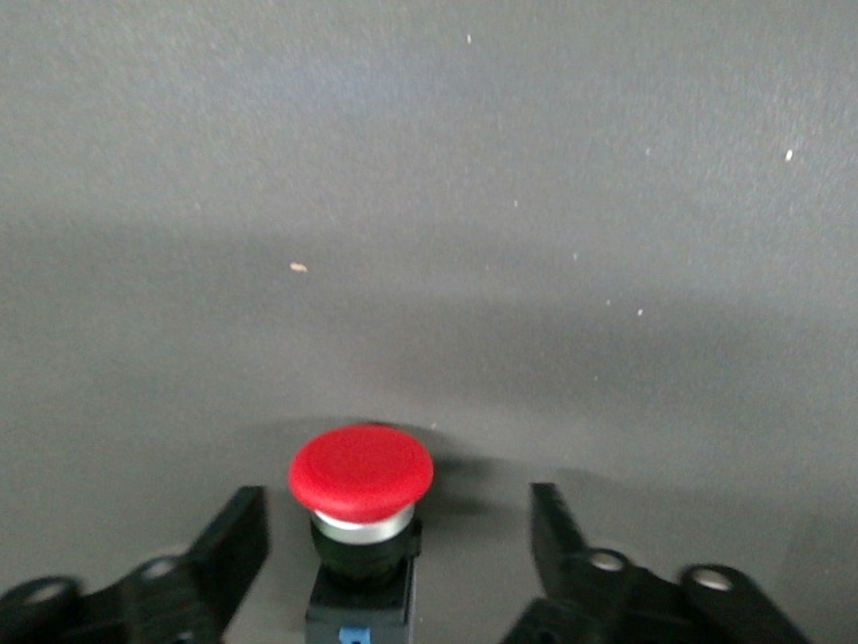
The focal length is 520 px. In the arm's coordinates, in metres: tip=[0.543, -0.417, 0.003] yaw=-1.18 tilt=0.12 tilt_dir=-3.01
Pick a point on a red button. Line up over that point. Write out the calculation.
Red button: at (361, 517)
Going straight down, the gripper lands at: (400, 524)
Gap right in the picture ≈ -0.006 m
Gap up in the picture ≈ 0.021 m
Picture right, in the arm's axes = (cos(yaw), sin(yaw)) = (cos(-1.18), sin(-1.18)) = (0.381, -0.925)
Picture up, in the arm's axes = (-sin(yaw), cos(yaw)) = (0.925, 0.381)
Move = gap right × picture right + gap up × picture up = -0.006 × (0.381, -0.925) + 0.021 × (0.925, 0.381) = (0.017, 0.014) m
Goal = tip + move = (0.543, -0.417) + (0.017, 0.014) = (0.560, -0.403) m
Length of the move = √(0.017² + 0.014²) = 0.022 m
Lined up to begin with (within 0.02 m)? 0.022 ≥ 0.02, so no
